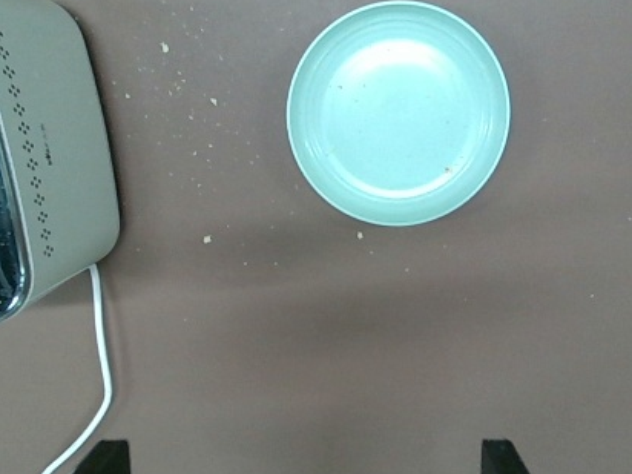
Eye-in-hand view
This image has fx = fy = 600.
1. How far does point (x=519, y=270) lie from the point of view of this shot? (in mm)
Around 574 mm.
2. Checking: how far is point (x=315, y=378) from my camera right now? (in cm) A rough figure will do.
Roughly 62 cm.
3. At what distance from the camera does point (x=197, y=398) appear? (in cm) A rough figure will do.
Roughly 64 cm.
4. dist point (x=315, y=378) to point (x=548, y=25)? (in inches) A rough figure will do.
~16 in
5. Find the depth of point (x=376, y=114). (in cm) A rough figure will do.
It's roughly 54 cm from the lens.
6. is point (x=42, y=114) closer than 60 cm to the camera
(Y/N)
Y.
